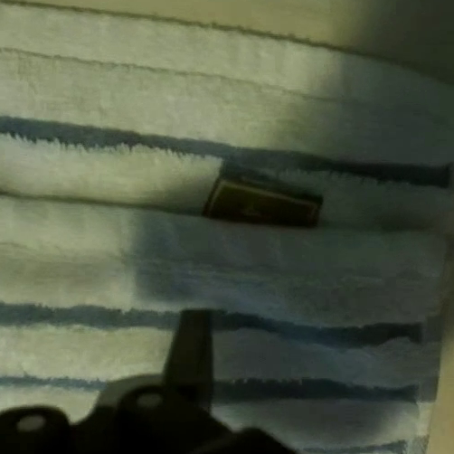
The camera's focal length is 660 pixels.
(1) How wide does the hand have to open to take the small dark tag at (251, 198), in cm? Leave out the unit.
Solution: 1.4
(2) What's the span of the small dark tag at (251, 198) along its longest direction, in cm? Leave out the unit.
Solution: 3.3
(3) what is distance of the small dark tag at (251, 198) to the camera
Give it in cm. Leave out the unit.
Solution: 19.9
